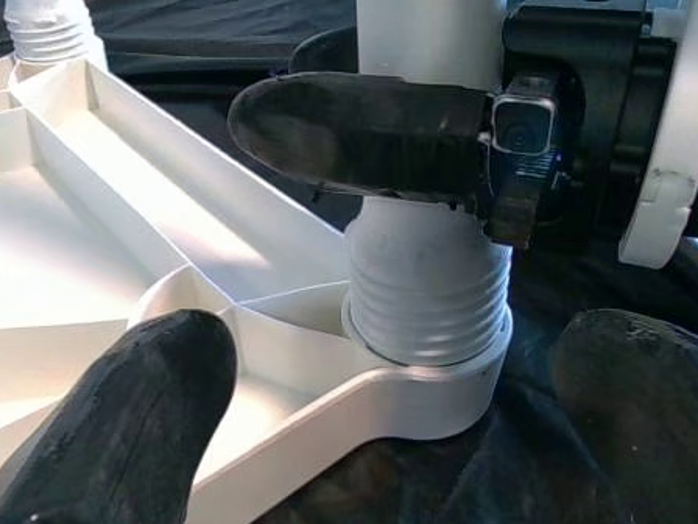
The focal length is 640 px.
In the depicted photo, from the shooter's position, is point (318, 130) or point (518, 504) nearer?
point (318, 130)

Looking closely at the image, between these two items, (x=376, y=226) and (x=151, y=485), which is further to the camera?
(x=376, y=226)

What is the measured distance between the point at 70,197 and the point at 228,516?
0.593 feet

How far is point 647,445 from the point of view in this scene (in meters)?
0.076

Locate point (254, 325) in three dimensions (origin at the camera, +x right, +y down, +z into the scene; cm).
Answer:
(-3.0, 2.0, 20.0)

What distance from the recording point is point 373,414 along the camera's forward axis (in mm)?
186

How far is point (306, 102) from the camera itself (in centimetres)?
13.8

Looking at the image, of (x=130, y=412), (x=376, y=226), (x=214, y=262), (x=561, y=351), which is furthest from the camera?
(x=214, y=262)

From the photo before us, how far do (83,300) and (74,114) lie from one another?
16.9 centimetres

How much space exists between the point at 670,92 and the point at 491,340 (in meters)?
0.089

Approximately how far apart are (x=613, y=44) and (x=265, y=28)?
1.287ft

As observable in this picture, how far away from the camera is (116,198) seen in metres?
0.258

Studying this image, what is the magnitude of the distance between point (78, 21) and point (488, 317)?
0.309 metres

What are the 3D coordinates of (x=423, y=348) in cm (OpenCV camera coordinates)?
(2.1, 2.5, 18.0)

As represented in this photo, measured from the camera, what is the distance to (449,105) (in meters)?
0.129

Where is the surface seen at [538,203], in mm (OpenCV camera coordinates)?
(38, -12, 129)

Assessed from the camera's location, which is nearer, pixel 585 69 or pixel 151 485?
pixel 151 485

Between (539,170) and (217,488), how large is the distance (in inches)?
4.13

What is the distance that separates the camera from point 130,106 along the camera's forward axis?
1.076ft

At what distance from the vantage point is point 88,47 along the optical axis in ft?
1.214

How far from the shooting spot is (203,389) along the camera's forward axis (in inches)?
3.44

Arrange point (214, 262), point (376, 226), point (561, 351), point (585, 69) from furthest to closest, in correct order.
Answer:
point (214, 262)
point (376, 226)
point (585, 69)
point (561, 351)

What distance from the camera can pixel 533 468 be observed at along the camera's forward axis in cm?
18.7
